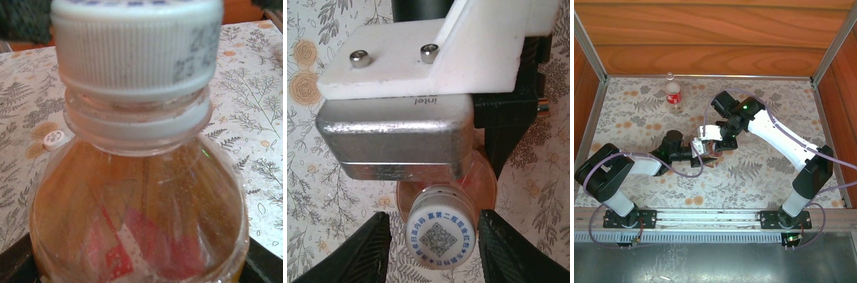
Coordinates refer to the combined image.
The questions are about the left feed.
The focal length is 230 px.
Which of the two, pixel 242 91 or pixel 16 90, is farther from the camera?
pixel 16 90

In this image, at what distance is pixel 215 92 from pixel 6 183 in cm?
30.5

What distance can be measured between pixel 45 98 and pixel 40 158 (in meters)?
0.158

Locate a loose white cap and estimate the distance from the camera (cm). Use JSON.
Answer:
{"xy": [53, 139], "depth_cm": 29.8}

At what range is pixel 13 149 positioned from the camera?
0.313m

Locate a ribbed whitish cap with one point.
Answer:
[136,44]

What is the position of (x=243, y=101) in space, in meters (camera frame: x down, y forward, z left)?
(-0.054, 0.315, -0.138)

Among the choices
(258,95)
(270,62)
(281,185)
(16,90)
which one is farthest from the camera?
(16,90)

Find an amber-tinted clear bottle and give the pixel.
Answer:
[139,218]

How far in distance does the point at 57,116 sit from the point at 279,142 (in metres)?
0.303

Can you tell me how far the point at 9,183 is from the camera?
0.269 meters

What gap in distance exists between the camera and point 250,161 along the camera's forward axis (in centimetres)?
24.3

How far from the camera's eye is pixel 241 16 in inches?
22.00

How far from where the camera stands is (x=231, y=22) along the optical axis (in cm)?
56.7

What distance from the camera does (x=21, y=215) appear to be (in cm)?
23.4

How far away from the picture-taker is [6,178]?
275 mm

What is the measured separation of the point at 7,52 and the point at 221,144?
70.4 centimetres

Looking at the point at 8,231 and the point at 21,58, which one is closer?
the point at 8,231

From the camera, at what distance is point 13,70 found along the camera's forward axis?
532 mm

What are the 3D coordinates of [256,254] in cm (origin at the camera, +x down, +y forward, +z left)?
(3.0, 6.2, -3.0)
